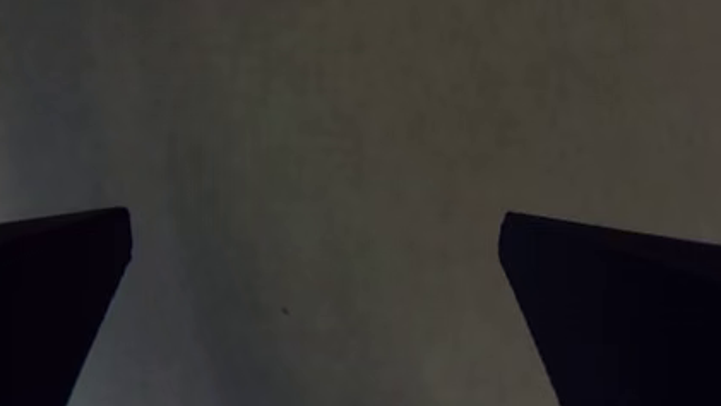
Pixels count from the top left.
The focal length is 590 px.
[request] How far off is the spot at pixel (14, 38) from whoever took this picture? Round it. Write numbers in words.
[reply] twenty-four centimetres
[request] Judging from the image, how far is the spot at pixel (418, 120) from the spot at pixel (480, 62)? Round it. Write numbers in words.
[reply] four centimetres
[request] What depth would a depth sensor at the camera report for the spot at pixel (101, 393)? Round it. Write numbers in words.
[reply] twenty-five centimetres
[request] What's the camera's distance to the spot at pixel (269, 62)? Round it. Write numbers in words.
[reply] twenty-five centimetres
